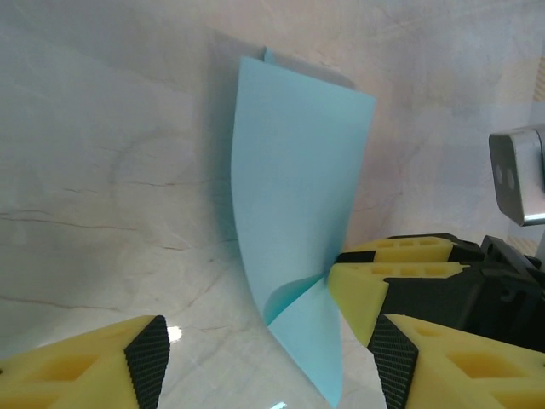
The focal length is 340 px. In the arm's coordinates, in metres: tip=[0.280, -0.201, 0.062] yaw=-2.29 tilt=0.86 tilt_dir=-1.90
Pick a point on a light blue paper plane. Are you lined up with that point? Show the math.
Light blue paper plane: at (301, 127)
Spot straight below the gripper: (177, 287)
Gap right in the picture ~ 0.067 m
Gap up in the picture ~ 0.060 m
Picture right, in the arm's axes = (cos(yaw), sin(yaw)) = (cos(-2.29), sin(-2.29)) = (-0.659, -0.752)
Picture up, in the arm's axes = (-sin(yaw), cos(yaw)) = (0.752, -0.659)
Move = gap right * picture right + gap up * picture up = 0.067 * (-0.659, -0.752) + 0.060 * (0.752, -0.659) = (0.001, -0.090) m
Goal = tip + move = (0.280, -0.201) + (0.001, -0.090) = (0.281, -0.291) m
Length of the move = sqrt(0.001**2 + (-0.090)**2) = 0.090 m
Lined up (within 0.02 m)? 0.090 >= 0.02, so no
